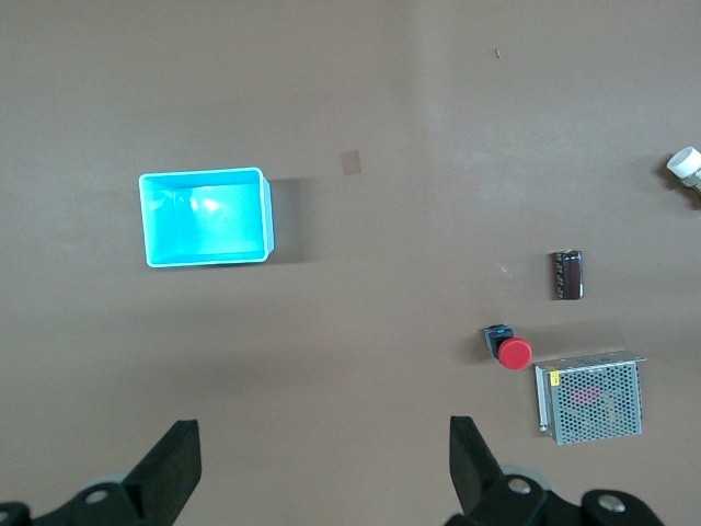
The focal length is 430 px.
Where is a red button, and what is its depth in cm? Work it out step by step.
Pixel: (515, 350)
Edge pixels: (497, 353), (531, 353)
Size in pixels = 531 - 497 = 34 px
True size ≈ 3.9 cm
Depth = focal length × true size / size in pixels = 430 × 3.9 / 34 = 49.3 cm
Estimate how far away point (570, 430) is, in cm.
53.9
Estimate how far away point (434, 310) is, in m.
0.57
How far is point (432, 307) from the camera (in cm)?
56.6
